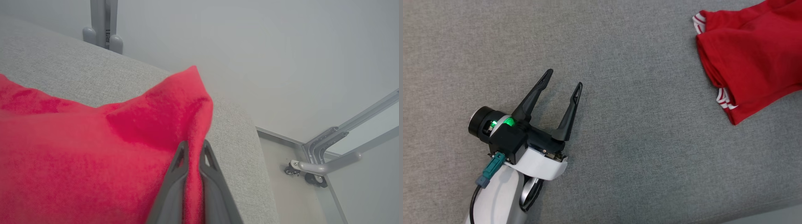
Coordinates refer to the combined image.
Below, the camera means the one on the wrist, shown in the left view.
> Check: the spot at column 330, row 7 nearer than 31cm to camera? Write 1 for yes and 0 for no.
0
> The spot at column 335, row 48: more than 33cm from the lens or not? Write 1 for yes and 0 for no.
1
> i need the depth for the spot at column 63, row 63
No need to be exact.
about 24cm
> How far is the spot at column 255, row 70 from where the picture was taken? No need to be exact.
about 56cm
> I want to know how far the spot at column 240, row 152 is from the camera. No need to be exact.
about 27cm
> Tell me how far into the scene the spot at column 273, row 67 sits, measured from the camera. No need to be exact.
about 55cm
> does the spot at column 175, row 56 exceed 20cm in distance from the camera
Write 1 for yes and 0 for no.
1
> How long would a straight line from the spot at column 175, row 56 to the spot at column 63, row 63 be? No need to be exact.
about 35cm
